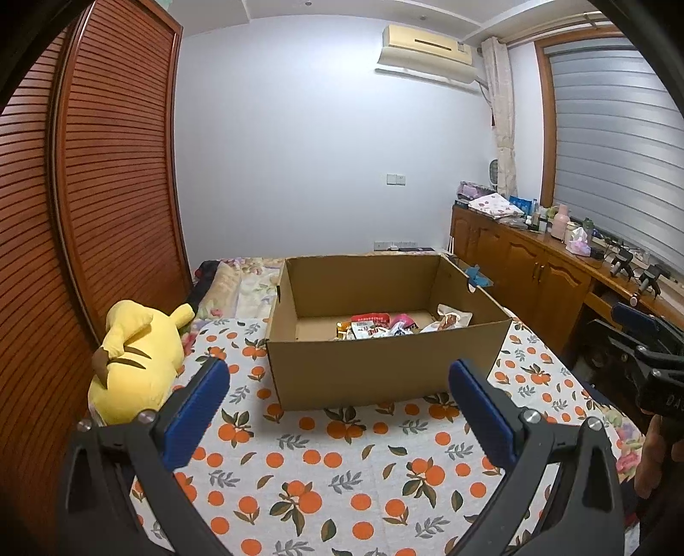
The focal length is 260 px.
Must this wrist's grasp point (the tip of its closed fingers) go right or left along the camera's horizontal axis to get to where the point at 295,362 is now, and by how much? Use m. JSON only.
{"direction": "left", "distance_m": 0.048}

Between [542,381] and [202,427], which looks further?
[542,381]

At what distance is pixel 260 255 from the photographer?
7.358ft

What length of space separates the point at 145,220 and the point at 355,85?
6.060ft

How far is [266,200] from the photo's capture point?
2037mm

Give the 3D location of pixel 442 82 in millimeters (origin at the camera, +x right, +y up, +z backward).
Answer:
(924, 1813, -1714)

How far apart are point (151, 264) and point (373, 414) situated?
1023 millimetres

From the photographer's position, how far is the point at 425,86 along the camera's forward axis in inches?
68.10

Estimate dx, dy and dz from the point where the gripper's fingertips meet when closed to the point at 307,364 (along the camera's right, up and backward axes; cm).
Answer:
(-3.5, -5.2, -14.4)

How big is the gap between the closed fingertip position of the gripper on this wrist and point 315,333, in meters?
0.347

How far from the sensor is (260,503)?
0.193 meters

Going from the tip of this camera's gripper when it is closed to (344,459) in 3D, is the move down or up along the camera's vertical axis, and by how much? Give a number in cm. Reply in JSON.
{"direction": "down", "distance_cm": 16.5}

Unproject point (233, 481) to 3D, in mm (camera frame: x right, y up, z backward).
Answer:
(-118, -218, -213)

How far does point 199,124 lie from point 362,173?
1.452 m

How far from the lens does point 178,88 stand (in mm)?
1433

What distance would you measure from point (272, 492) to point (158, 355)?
1.582ft

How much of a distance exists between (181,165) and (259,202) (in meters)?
0.795

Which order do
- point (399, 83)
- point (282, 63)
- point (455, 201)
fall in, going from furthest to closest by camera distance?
1. point (455, 201)
2. point (399, 83)
3. point (282, 63)

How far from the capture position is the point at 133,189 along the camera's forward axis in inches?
27.68

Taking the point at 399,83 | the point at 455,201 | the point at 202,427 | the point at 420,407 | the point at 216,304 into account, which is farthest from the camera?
the point at 455,201

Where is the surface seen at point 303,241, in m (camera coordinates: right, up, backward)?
(-0.314, 0.371, -2.247)

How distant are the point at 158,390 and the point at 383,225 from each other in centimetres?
214.4

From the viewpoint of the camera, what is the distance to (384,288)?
0.510 metres

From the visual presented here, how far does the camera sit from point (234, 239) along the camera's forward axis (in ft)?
7.023

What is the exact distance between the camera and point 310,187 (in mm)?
2044

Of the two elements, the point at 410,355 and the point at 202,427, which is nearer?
the point at 202,427

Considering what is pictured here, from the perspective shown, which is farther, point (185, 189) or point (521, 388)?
point (185, 189)
